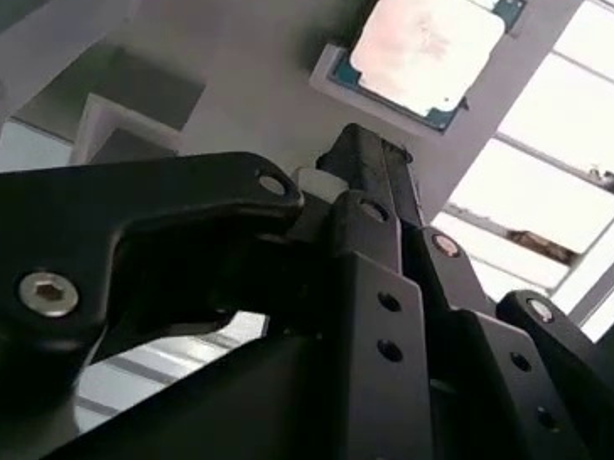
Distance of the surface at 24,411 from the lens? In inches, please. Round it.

3 inches

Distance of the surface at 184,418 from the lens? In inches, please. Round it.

3 inches

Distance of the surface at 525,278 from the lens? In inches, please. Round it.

12 inches

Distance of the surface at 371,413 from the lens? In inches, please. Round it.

3 inches

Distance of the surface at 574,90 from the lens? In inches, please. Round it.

10 inches

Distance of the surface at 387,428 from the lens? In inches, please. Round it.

3 inches

